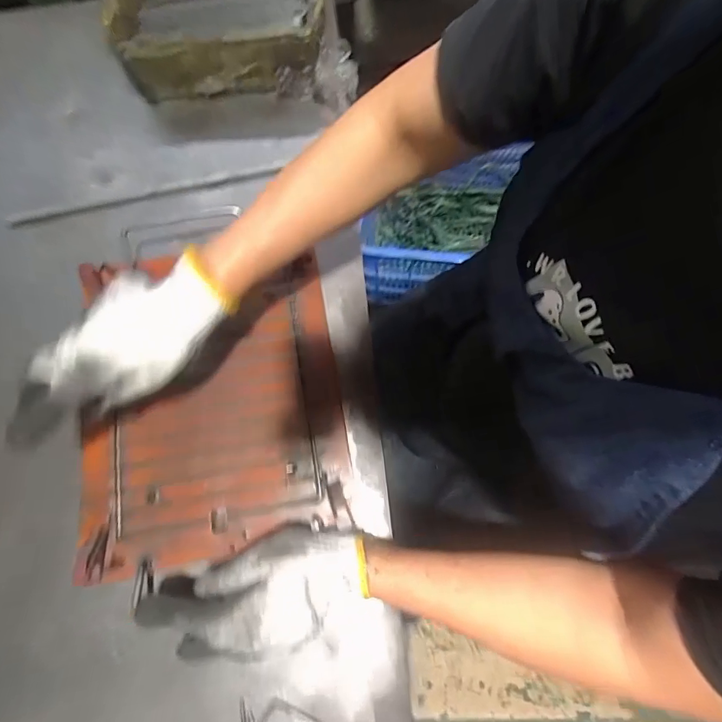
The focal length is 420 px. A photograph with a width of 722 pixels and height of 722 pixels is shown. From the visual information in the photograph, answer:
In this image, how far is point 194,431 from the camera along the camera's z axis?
1.358 feet

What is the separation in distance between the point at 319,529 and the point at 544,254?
27.6 centimetres

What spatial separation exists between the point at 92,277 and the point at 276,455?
262 mm

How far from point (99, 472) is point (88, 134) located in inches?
16.18

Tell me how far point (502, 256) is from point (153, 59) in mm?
462

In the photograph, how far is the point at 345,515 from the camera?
1.211 ft

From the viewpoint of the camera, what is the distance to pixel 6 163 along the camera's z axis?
0.541m

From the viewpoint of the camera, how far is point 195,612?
326 mm

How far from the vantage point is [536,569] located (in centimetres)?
30.9

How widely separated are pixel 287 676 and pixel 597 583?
26.2cm

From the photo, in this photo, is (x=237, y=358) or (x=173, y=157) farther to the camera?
(x=173, y=157)

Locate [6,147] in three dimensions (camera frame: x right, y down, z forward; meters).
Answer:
(-0.473, -0.287, 0.562)

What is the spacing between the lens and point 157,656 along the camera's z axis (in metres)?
0.377

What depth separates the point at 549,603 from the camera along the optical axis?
29.0 cm

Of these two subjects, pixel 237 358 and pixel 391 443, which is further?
pixel 391 443

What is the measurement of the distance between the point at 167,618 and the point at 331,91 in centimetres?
57.8

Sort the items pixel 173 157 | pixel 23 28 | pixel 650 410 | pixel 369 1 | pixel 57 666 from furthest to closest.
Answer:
pixel 369 1 → pixel 23 28 → pixel 173 157 → pixel 57 666 → pixel 650 410

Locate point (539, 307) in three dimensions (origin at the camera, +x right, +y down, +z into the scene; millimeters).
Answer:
(112, -34, 263)

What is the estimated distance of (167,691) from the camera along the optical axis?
14.42 inches

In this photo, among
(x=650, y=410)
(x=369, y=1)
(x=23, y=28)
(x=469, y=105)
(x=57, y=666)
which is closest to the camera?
(x=650, y=410)

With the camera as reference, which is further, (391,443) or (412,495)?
(391,443)

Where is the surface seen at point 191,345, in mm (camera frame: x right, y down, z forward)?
(-127, -12, 321)

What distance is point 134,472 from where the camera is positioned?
0.405 m
